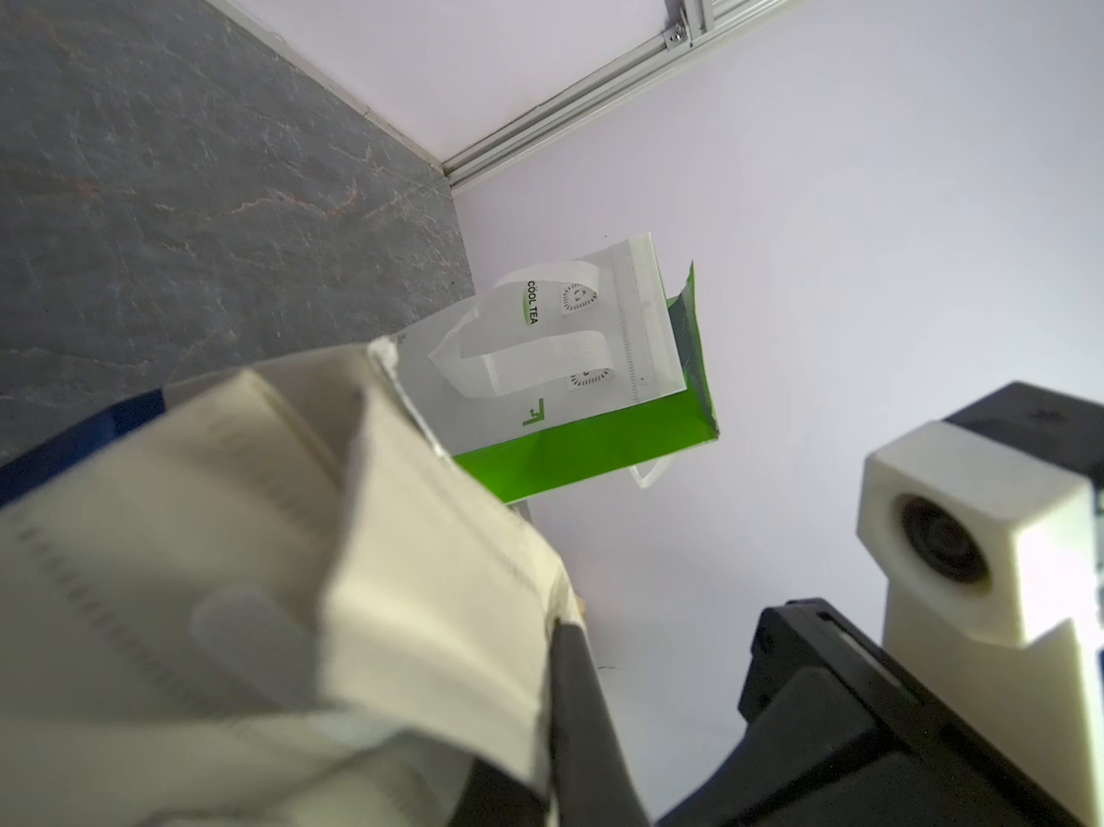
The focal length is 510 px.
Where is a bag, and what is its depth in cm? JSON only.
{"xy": [554, 375], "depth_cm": 28.9}
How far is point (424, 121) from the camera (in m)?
0.678
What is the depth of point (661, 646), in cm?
66.3
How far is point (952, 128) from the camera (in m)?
0.566
